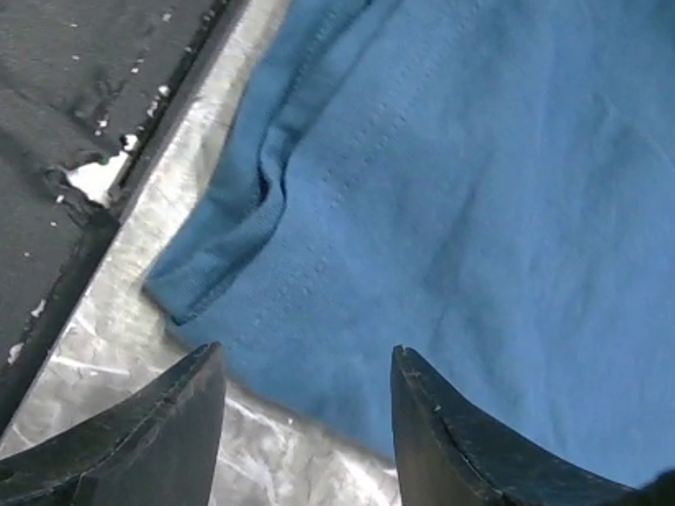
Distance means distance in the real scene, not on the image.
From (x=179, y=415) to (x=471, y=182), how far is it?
0.375 ft

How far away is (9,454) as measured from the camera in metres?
0.142

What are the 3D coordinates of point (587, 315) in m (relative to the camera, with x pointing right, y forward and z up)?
(0.089, 0.228, -0.022)

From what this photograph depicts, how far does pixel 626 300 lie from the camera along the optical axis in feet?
0.779

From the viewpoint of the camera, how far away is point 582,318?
0.227 m

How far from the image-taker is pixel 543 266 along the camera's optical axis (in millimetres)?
219

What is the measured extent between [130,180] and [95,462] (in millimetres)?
92

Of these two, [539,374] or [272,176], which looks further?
[539,374]

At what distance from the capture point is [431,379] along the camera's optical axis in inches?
4.70

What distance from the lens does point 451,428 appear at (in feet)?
0.309

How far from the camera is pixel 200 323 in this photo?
159 mm

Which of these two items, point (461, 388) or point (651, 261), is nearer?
point (461, 388)

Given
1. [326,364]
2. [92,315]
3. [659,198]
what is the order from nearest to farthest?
[92,315], [326,364], [659,198]

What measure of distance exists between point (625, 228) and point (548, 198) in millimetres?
39

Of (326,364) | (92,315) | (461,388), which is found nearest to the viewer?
(92,315)

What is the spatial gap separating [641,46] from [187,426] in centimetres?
21.9

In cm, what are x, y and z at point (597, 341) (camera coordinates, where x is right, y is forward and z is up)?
(9.3, 23.1, -3.2)

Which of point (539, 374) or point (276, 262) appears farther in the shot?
point (539, 374)

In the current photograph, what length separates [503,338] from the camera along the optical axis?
20.4cm

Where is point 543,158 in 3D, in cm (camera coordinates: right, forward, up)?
(6.7, 21.1, 3.1)

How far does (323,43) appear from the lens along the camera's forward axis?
180mm

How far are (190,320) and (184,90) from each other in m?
0.059

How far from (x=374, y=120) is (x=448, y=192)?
30mm
